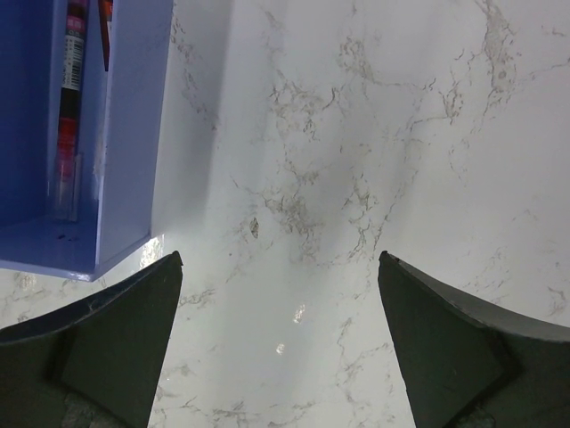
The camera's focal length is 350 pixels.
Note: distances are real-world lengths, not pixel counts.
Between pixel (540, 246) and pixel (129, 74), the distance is 26 cm.
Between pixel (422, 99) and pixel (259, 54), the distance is 10 cm.
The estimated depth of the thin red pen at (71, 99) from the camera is 21 cm.
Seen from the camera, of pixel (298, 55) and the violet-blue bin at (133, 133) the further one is pixel (298, 55).
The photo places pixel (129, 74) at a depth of 17 cm.
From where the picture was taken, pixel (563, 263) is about 22 cm away.
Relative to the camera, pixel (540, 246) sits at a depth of 22 cm.
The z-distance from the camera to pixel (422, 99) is 21 cm.
